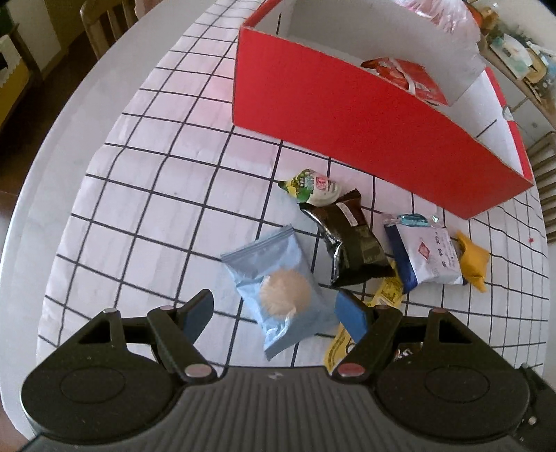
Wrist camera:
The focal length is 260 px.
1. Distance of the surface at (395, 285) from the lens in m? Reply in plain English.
Seen from the camera, the surface at (395, 285) lies at a depth of 0.194 m.
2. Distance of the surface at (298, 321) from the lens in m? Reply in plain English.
Seen from the camera, the surface at (298, 321) lies at a depth of 0.160 m.
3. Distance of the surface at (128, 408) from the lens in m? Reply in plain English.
Seen from the camera, the surface at (128, 408) lies at a depth of 0.041 m.
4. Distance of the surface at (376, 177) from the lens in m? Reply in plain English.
Seen from the camera, the surface at (376, 177) lies at a depth of 0.231 m.
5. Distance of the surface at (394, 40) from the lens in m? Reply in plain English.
Seen from the camera, the surface at (394, 40) lies at a depth of 0.246 m.
